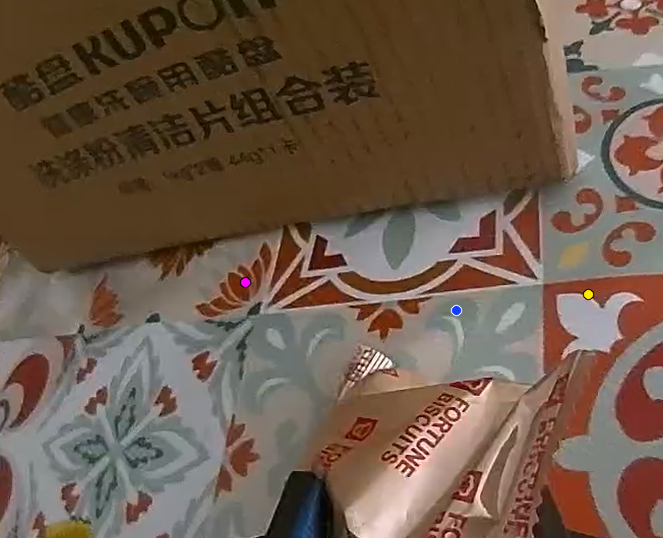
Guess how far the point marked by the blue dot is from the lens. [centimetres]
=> About 17.5 cm.
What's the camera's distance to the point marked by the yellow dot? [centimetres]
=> About 16.0 cm.
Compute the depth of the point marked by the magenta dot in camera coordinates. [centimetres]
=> About 22.0 cm.
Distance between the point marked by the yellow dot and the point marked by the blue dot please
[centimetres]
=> About 3.7 cm.
